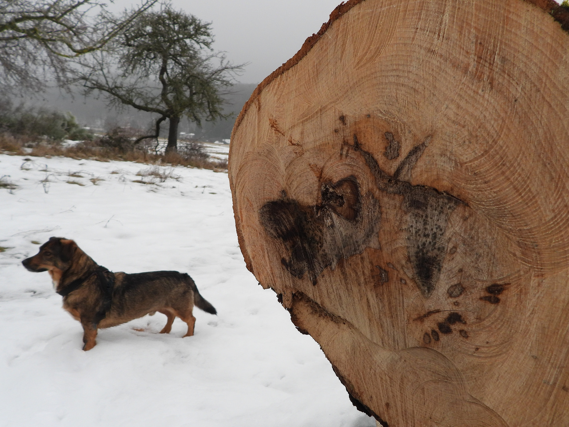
**I need the length of the brown and black dog. Report lengths in cm.**
75

**From the camera, how far is the brown and black dog, in cm?**
165

